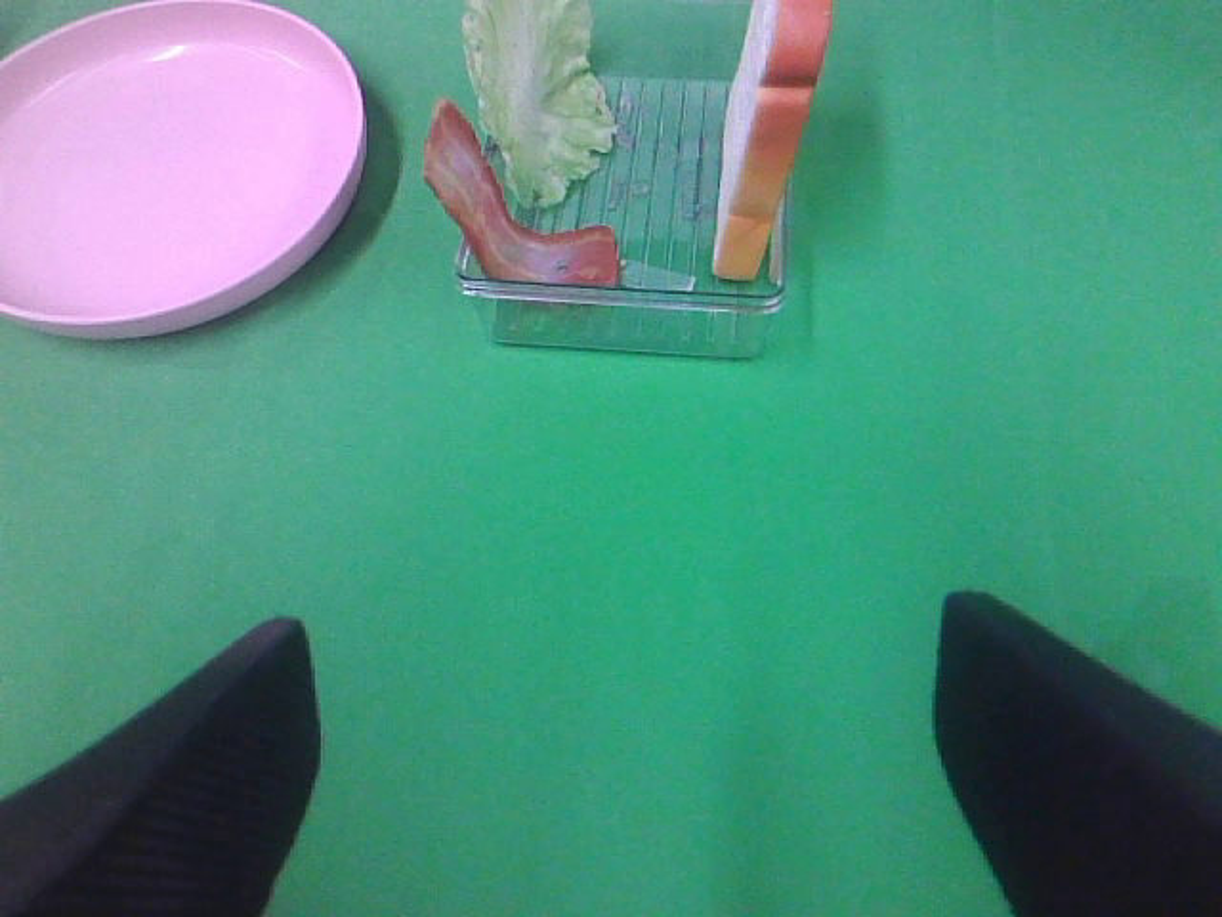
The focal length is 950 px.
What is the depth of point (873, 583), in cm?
35.4
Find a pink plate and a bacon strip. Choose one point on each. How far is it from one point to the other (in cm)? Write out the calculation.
Pink plate: at (184, 134), depth ≈ 45.9 cm
Bacon strip: at (516, 253), depth ≈ 38.0 cm
Gap across the image ≈ 18.0 cm
Depth gap = 45.9 − 38.0 = 7.9 cm
Distance = √(gap across the image² + depth gap²) = √(18.0² + 7.9²) = 19.7 cm
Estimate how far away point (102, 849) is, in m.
0.073
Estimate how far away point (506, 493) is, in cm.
37.7
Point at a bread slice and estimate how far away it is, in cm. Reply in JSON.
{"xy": [787, 29], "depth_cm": 29.3}
